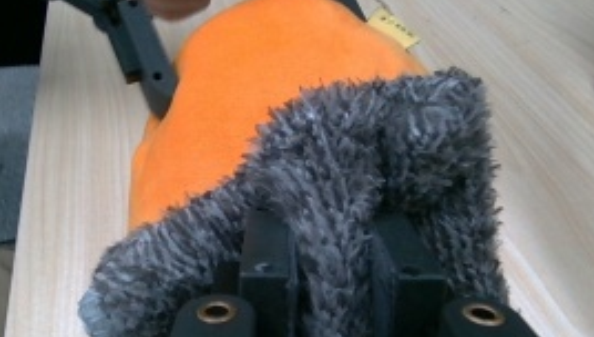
The distance separating the grey fur at [380, 156] and the surface at [541, 165] is roughly 209 mm.
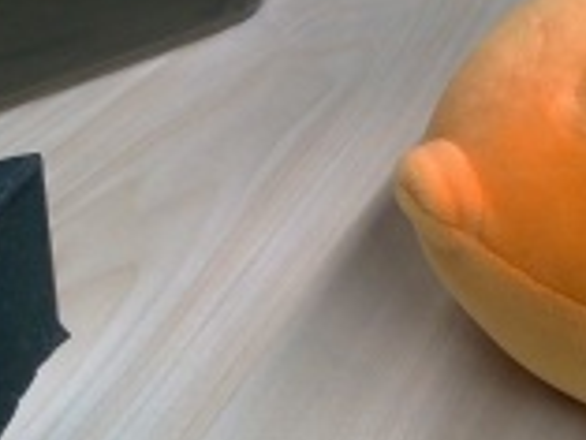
The distance separating the surface at [237, 184] and the surface at [516, 206] is roughly 116 mm.
